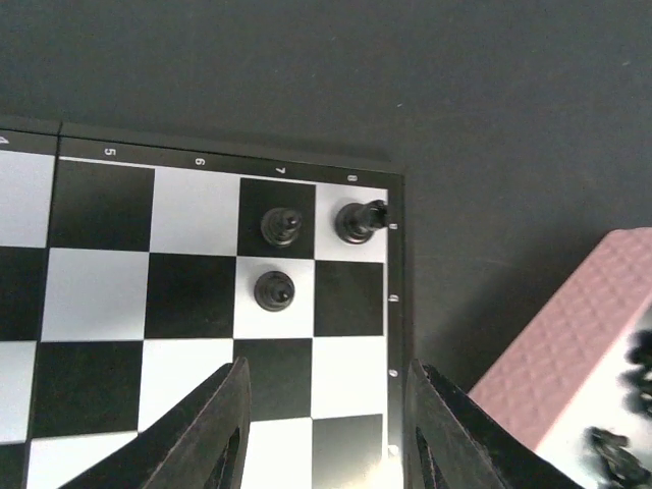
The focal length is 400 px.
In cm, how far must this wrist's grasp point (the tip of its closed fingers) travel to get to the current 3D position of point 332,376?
6.9

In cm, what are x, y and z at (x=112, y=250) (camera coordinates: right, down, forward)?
(-7.7, 0.1, 14.2)

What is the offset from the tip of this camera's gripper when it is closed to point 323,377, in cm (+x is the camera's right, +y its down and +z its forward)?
(-0.2, 1.9, 6.5)

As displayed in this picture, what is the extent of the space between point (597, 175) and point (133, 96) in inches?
10.19

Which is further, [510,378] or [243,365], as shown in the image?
[510,378]

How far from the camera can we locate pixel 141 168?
0.15m

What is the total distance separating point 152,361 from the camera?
0.14m

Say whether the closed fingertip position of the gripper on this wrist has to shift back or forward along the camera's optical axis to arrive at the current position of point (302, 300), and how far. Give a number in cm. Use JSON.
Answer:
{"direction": "forward", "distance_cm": 6.6}

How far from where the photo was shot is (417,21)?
0.21m

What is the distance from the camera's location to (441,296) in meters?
0.20

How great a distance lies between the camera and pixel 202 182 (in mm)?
154

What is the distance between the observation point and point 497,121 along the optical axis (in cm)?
22.3

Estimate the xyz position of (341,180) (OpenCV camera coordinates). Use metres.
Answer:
(0.006, -0.029, 0.172)

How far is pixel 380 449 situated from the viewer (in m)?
0.17

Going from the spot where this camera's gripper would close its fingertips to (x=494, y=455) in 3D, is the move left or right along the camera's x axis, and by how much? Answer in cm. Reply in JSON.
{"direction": "right", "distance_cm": 2.2}

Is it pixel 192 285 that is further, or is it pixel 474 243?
pixel 474 243

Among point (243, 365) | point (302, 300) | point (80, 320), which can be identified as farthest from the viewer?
point (302, 300)

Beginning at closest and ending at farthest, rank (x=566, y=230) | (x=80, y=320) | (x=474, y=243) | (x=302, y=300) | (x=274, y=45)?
(x=80, y=320), (x=302, y=300), (x=274, y=45), (x=474, y=243), (x=566, y=230)

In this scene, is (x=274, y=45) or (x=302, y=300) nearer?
(x=302, y=300)

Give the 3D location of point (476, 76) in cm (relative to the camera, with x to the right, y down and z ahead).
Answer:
(8.3, -9.5, 22.1)

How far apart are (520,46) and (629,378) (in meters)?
0.20

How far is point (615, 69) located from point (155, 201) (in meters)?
0.29

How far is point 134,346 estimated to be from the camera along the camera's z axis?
0.14m

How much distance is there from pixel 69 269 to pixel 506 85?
235 mm

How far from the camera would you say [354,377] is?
0.541ft

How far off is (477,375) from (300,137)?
0.482 ft

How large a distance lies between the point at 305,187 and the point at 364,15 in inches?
4.09
